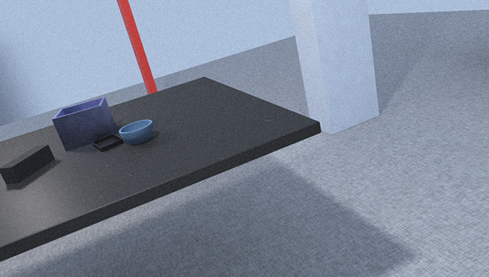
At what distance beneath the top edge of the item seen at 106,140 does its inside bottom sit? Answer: 1.0 cm
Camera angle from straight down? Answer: 69 degrees
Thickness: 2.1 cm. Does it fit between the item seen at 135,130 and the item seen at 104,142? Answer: no
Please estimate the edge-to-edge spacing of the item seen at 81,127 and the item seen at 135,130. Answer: 9.3 cm
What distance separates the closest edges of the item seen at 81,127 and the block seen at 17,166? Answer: 5.0 cm
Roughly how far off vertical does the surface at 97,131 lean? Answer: 0 degrees
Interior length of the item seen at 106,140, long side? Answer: 8.8 cm
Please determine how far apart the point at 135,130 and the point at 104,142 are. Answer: 16.1 cm
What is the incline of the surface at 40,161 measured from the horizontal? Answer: 90 degrees
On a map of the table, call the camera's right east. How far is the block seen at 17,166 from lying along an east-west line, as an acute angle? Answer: 75 degrees
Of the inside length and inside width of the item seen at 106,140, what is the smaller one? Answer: 6.0 cm
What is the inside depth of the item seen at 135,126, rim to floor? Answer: 3.4 cm
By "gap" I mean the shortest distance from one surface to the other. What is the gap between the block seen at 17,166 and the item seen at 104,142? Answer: 10.8 cm
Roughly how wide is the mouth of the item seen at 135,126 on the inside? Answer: 8.3 cm
